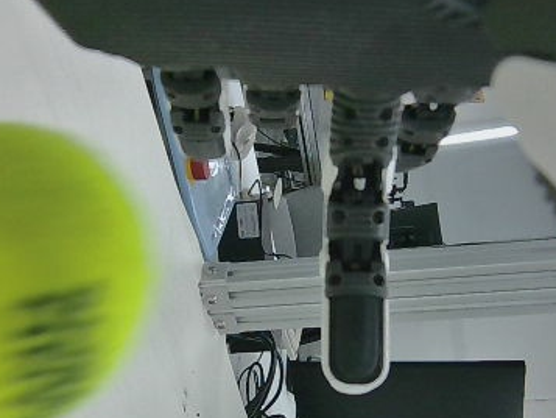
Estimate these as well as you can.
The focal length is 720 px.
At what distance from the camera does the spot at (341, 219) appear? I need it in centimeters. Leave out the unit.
21.8
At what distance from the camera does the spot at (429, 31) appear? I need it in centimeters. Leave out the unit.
9.4
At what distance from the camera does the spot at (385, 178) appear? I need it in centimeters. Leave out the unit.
21.4
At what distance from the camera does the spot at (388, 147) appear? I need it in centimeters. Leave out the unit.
20.5
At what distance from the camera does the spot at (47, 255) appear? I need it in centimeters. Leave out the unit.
15.3
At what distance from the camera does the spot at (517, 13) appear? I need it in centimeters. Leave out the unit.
8.0
